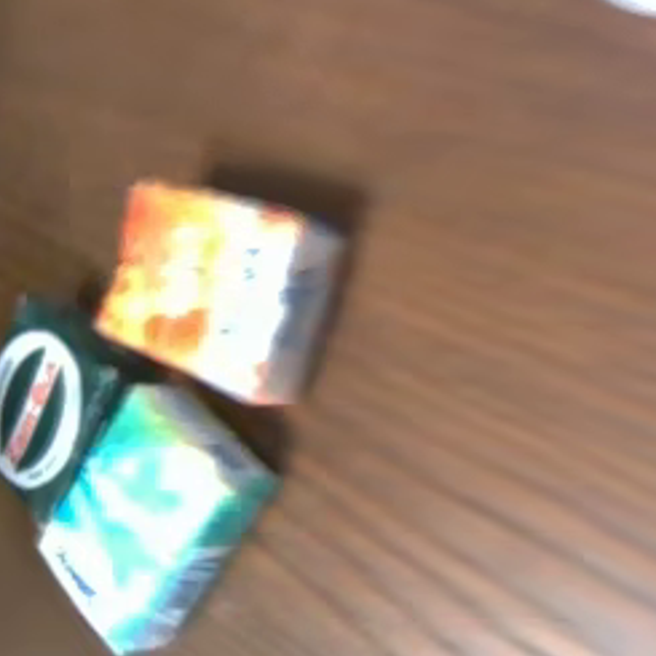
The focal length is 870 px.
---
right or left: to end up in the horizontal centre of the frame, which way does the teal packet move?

right

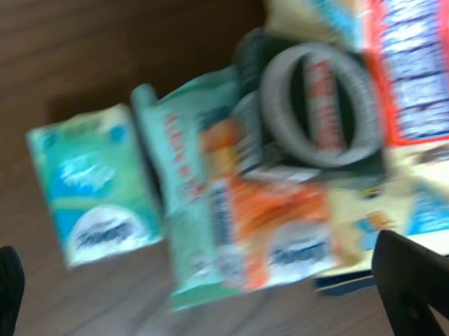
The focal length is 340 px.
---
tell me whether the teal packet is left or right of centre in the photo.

left

